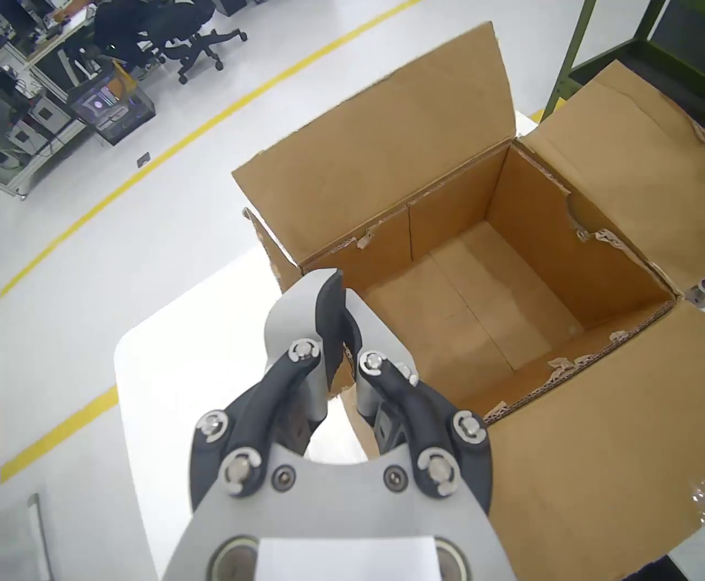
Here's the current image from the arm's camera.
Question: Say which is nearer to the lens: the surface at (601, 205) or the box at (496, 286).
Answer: The surface at (601, 205)

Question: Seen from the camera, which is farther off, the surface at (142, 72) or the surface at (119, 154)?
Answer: The surface at (142, 72)

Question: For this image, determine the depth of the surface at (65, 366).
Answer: Roughly 136.0 cm

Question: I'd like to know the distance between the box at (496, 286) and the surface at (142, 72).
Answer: Roughly 358.9 cm

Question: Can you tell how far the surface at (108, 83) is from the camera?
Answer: Roughly 175.7 cm

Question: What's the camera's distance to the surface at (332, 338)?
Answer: Roughly 11.4 cm

